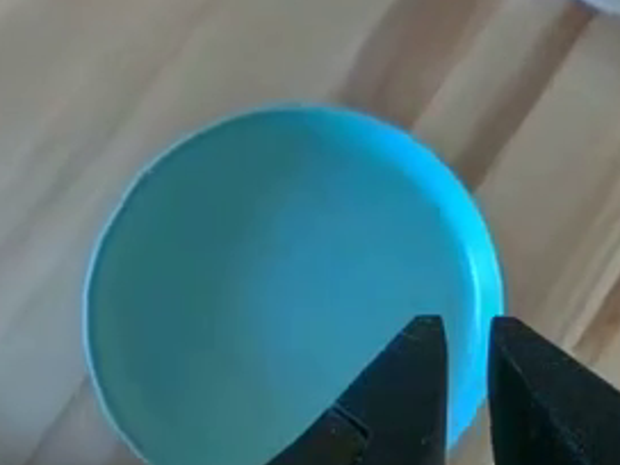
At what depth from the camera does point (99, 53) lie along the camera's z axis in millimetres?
349

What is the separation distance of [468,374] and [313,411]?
7.6cm

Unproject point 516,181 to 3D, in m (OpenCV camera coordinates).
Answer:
(0.104, -0.026, 0.361)

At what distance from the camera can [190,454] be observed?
1.108 ft

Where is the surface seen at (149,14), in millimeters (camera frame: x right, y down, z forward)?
(-73, -100, 351)

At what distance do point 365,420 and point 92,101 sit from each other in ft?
1.004

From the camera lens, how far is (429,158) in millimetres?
339

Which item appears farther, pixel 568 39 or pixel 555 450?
pixel 568 39

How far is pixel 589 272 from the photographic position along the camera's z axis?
1.191ft

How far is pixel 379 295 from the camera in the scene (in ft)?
1.165

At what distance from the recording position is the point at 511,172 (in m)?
0.361

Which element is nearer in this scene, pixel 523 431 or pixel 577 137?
pixel 523 431

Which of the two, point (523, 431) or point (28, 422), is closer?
point (523, 431)

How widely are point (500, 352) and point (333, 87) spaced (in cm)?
27.8

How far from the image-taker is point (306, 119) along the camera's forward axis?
0.341 metres

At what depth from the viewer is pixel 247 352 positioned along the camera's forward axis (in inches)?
13.82

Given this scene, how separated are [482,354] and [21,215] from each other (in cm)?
22.0

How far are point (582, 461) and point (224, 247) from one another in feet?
0.961

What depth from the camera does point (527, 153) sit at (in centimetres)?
36.1

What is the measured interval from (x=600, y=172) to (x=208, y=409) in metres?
0.225

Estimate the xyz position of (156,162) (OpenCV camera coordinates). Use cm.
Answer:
(-6.5, -3.0, 33.0)
